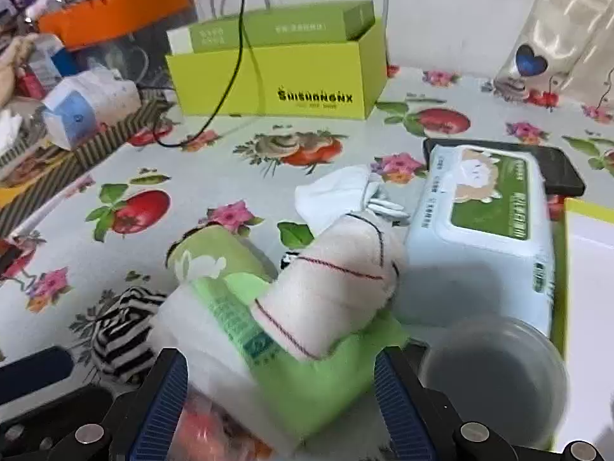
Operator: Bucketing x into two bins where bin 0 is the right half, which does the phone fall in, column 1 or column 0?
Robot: column 0
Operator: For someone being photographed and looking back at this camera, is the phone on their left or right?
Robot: left
